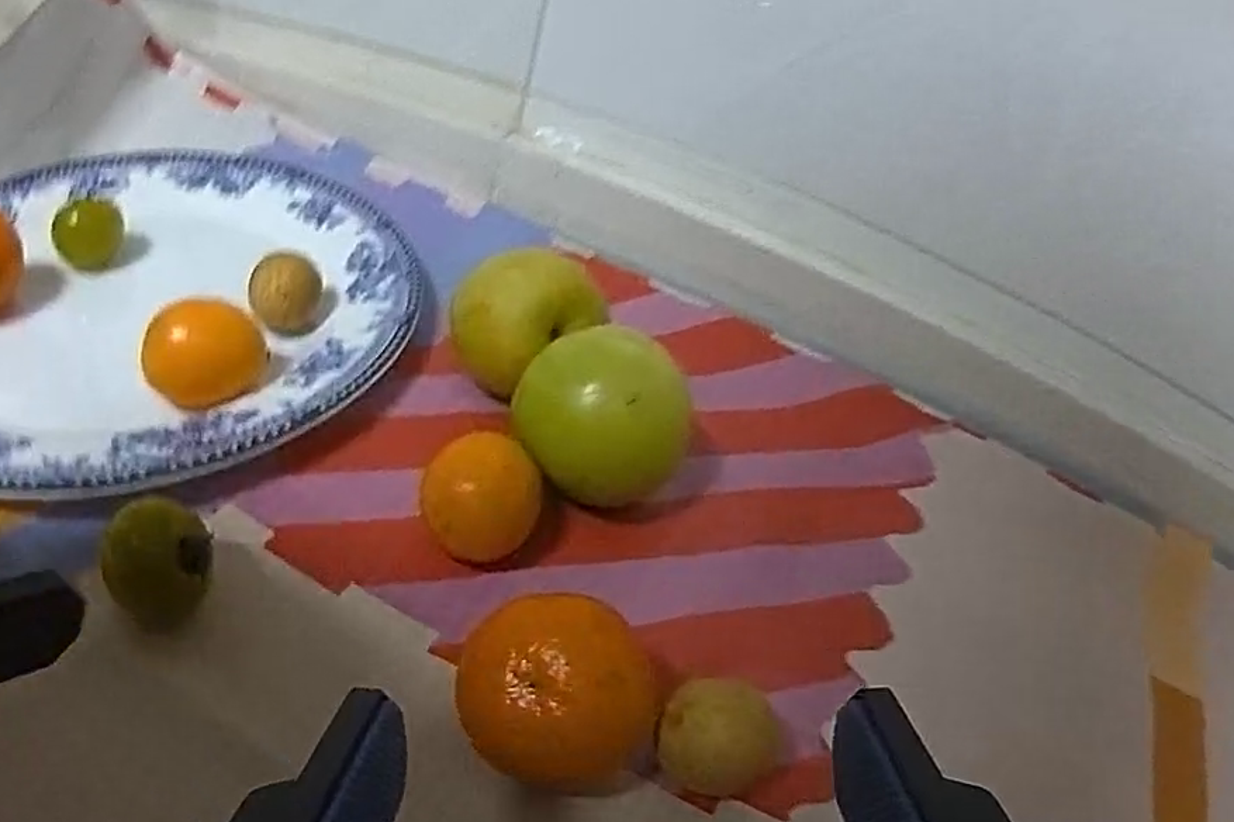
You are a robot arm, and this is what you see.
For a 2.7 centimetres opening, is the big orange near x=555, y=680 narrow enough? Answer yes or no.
No.
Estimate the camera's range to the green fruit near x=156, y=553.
About 17.2 centimetres.
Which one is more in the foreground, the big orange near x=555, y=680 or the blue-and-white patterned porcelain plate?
The big orange.
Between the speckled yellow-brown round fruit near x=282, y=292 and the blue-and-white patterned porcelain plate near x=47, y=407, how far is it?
About 8.5 centimetres.
